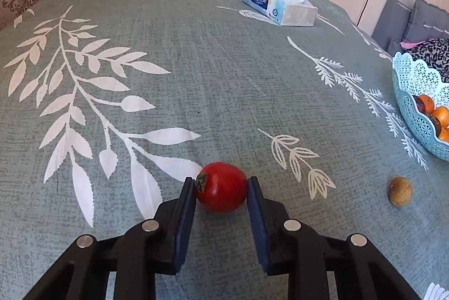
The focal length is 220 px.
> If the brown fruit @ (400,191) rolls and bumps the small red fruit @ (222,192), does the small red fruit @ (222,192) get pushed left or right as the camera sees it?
Left.
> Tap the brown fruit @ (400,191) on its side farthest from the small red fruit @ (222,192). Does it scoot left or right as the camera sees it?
Left.
